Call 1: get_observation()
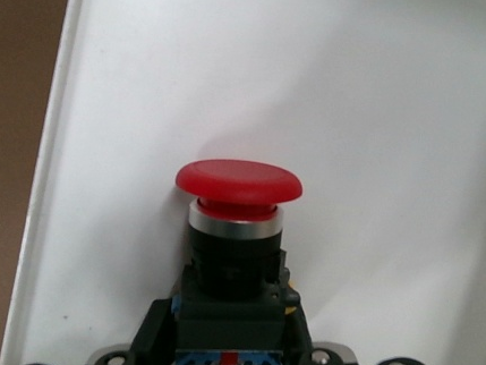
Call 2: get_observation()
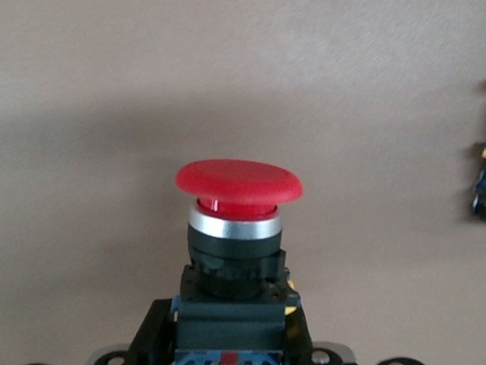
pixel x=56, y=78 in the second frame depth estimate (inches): 9.1
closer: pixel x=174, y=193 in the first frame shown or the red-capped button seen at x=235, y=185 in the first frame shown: red-capped button seen at x=235, y=185 in the first frame shown
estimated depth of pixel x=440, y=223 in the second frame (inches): 9.5
